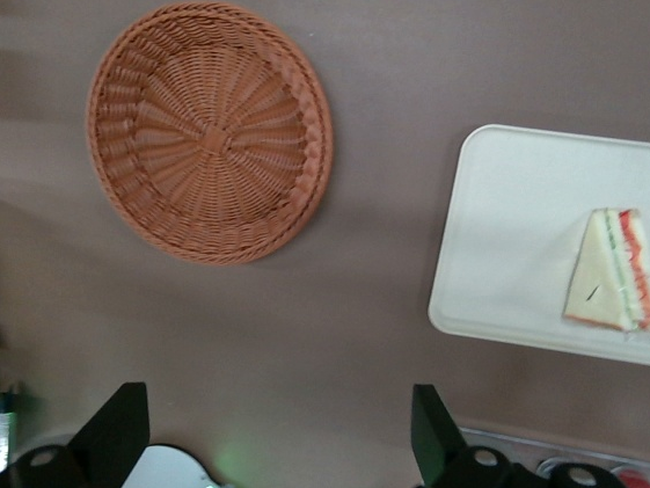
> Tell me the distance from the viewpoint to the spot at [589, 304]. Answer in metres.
0.520 m
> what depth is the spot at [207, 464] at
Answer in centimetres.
71.3 cm
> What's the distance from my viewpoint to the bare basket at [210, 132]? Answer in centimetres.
54.5 cm
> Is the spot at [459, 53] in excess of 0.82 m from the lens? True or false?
False
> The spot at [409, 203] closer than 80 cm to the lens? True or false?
True
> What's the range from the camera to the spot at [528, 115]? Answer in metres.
0.513 m
